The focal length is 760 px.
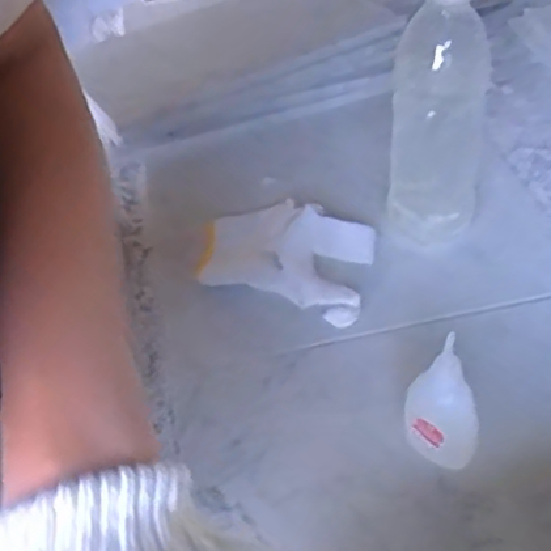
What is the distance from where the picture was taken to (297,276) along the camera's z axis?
1.746ft

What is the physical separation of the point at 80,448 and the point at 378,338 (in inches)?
11.97

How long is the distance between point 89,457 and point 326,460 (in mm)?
231

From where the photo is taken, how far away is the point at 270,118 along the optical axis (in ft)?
2.340

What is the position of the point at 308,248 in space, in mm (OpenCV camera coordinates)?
(24, -20, 555)

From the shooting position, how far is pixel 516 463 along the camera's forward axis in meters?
0.431

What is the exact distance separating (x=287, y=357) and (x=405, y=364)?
0.078 metres

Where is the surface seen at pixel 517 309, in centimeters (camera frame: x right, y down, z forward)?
(16.6, 2.3, 51.6)

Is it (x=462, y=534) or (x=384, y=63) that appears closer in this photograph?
(x=462, y=534)

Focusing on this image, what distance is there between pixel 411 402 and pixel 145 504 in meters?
0.221

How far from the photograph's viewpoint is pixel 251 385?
487 millimetres

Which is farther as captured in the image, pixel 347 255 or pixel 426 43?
pixel 347 255

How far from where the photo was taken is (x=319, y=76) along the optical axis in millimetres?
705

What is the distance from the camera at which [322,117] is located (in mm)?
720

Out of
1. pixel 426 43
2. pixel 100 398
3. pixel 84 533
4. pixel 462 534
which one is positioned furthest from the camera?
pixel 426 43

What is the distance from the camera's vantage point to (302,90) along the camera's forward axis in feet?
2.323

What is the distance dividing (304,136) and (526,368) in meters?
0.323

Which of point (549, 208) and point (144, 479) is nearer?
point (144, 479)

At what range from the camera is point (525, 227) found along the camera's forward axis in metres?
0.585

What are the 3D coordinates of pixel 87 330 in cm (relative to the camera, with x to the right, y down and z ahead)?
(-6.7, 2.0, 27.5)

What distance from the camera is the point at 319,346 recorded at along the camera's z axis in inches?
20.05

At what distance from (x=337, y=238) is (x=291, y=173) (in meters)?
0.133

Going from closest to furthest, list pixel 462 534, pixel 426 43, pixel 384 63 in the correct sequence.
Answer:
1. pixel 462 534
2. pixel 426 43
3. pixel 384 63
